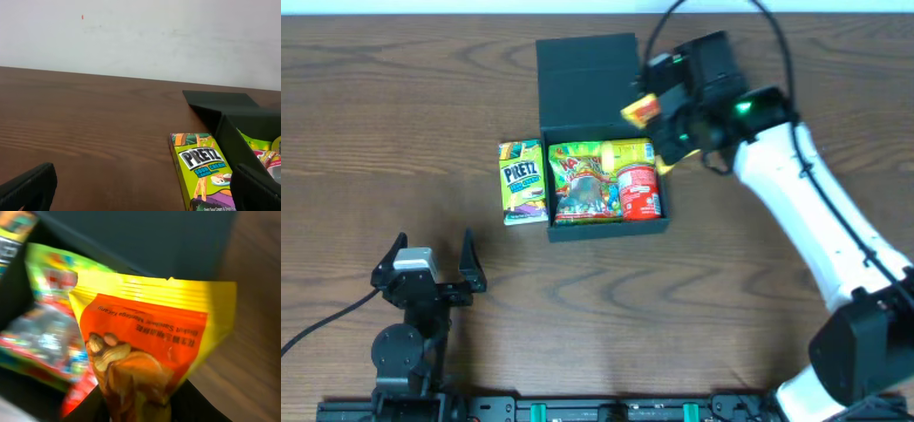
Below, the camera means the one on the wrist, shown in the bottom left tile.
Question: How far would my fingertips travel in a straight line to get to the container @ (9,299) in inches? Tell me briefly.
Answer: Distance from the fingertips to the container @ (9,299): 8.4 inches.

